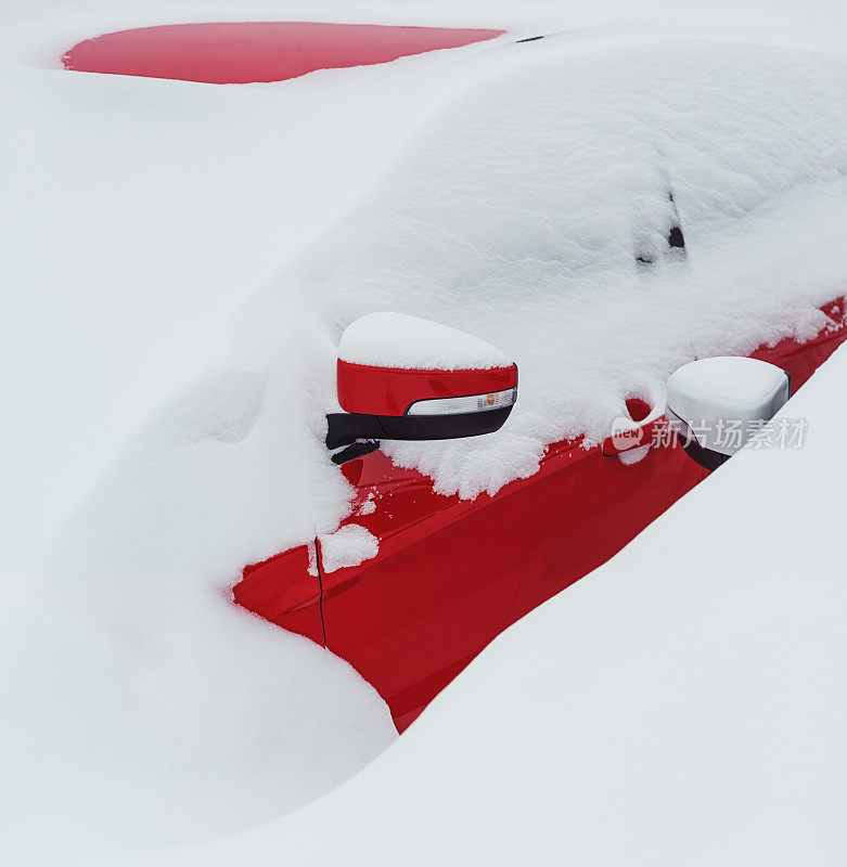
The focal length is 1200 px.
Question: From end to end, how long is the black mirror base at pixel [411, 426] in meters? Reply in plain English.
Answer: Measured end to end, the black mirror base at pixel [411, 426] is approximately 0.21 m.

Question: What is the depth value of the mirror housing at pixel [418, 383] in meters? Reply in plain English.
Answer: The depth of the mirror housing at pixel [418, 383] is 1.39 m.

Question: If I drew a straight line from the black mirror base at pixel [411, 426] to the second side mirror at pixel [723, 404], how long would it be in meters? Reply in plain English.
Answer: Measured point to point, the black mirror base at pixel [411, 426] and the second side mirror at pixel [723, 404] are 0.45 m apart.

